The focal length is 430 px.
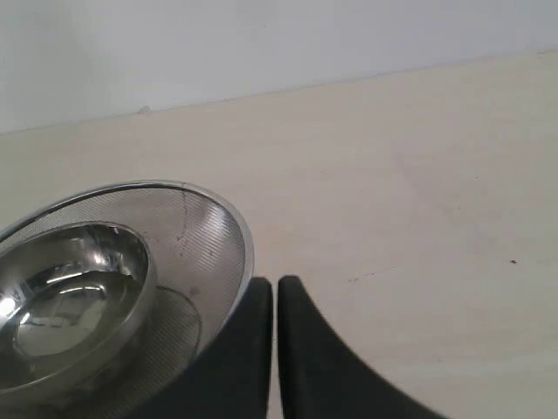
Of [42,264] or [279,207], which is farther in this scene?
[279,207]

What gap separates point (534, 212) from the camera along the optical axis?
37.2 cm

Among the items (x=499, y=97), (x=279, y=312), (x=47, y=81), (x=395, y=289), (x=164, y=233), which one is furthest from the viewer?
(x=47, y=81)

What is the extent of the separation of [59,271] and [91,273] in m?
0.024

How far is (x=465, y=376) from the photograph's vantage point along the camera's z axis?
0.890 feet

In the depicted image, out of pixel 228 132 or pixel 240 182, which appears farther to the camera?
pixel 228 132

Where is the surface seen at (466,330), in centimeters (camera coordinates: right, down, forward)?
(12.6, 8.1, 29.5)

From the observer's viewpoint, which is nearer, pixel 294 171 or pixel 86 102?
pixel 294 171

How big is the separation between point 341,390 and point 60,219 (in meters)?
0.352

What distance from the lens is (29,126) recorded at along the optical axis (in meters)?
0.699

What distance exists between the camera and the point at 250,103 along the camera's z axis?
653 millimetres

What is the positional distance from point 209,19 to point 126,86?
170mm

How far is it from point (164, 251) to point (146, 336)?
8.8 centimetres

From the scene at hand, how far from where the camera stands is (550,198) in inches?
15.08

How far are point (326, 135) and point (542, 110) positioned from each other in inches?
9.86

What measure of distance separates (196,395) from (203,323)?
274mm

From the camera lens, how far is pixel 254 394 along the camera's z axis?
0.066 meters

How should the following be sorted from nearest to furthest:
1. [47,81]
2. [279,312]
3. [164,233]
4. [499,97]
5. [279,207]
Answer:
[279,312]
[164,233]
[279,207]
[499,97]
[47,81]

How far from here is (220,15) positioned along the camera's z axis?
0.590 meters

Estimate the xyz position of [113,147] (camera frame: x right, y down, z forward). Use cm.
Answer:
(-23.2, -8.7, 60.3)

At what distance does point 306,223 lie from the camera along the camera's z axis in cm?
40.8

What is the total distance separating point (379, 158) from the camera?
0.476 metres

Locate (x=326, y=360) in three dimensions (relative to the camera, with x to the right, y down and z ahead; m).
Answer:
(0.008, 0.026, 0.077)
